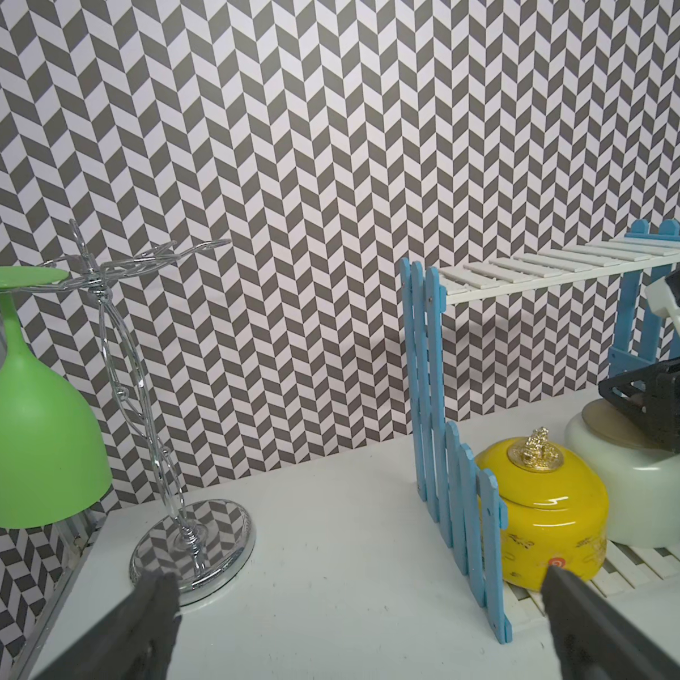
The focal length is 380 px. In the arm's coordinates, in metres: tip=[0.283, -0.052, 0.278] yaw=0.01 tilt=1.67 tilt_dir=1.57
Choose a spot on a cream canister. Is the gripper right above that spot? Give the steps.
Cream canister: at (641, 494)
Where the gripper would land: below the image
Error right in the image ≈ 0.267 m
Error up in the image ≈ 0.233 m
Image right, in the arm's axes = (cos(yaw), sin(yaw)) = (cos(0.01), sin(0.01)) = (1.000, 0.010)
Image up, in the arm's axes = (-sin(yaw), cos(yaw)) = (-0.010, 1.000)
Move = error right * image right + error up * image up = 0.267 * (1.000, 0.010) + 0.233 * (-0.010, 1.000) = (0.265, 0.236) m
Goal = tip + move = (0.283, -0.052) + (0.265, 0.236) = (0.548, 0.184) m
Distance to move = sqrt(0.265^2 + 0.236^2) = 0.355 m
Lined up (within 0.02 m)? 0.355 >= 0.02, so no
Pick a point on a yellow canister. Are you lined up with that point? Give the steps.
Yellow canister: at (540, 506)
Where the gripper would land: below the image
Error right in the image ≈ 0.156 m
Error up in the image ≈ 0.203 m
Image right, in the arm's axes = (cos(yaw), sin(yaw)) = (cos(0.01), sin(0.01)) = (1.000, 0.010)
Image up, in the arm's axes = (-sin(yaw), cos(yaw)) = (-0.010, 1.000)
Move = error right * image right + error up * image up = 0.156 * (1.000, 0.010) + 0.203 * (-0.010, 1.000) = (0.154, 0.205) m
Goal = tip + move = (0.283, -0.052) + (0.154, 0.205) = (0.437, 0.153) m
Distance to move = sqrt(0.154^2 + 0.205^2) = 0.256 m
Lined up (within 0.02 m)? 0.256 >= 0.02, so no
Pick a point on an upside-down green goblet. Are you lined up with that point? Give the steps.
Upside-down green goblet: at (34, 435)
Where the gripper would land: below the image
Error right in the image ≈ -0.236 m
Error up in the image ≈ 0.176 m
Image right, in the arm's axes = (cos(yaw), sin(yaw)) = (cos(0.01), sin(0.01)) = (1.000, 0.010)
Image up, in the arm's axes = (-sin(yaw), cos(yaw)) = (-0.010, 1.000)
Move = error right * image right + error up * image up = -0.236 * (1.000, 0.010) + 0.176 * (-0.010, 1.000) = (-0.238, 0.174) m
Goal = tip + move = (0.283, -0.052) + (-0.238, 0.174) = (0.045, 0.122) m
Distance to move = sqrt((-0.238)^2 + 0.174^2) = 0.295 m
Lined up (within 0.02 m)? 0.295 >= 0.02, so no
